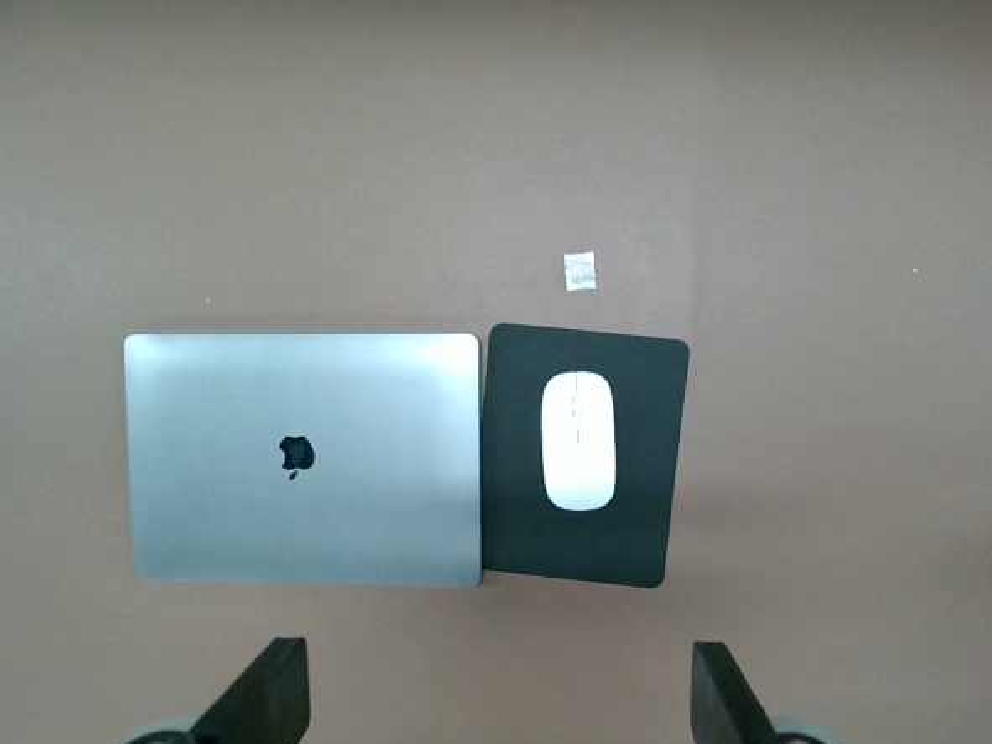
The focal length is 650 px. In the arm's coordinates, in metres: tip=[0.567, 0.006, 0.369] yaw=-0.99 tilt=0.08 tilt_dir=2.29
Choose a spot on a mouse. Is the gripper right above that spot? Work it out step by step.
Mouse: at (579, 439)
Going straight down, the gripper lands at: (564, 441)
Gap right in the picture ~ 0.012 m
Gap up in the picture ~ 0.002 m
Picture right, in the arm's axes = (cos(yaw), sin(yaw)) = (cos(-0.99), sin(-0.99)) = (0.549, -0.836)
Picture up, in the arm's axes = (-sin(yaw), cos(yaw)) = (0.836, 0.549)
Move = gap right * picture right + gap up * picture up = 0.012 * (0.549, -0.836) + 0.002 * (0.836, 0.549) = (0.008, -0.009) m
New position = tip + move = (0.567, 0.006) + (0.008, -0.009) = (0.575, -0.003) m
Length of the move = sqrt(0.008**2 + (-0.009)**2) = 0.012 m
Lined up (within 0.02 m)? 0.012 < 0.02, so yes
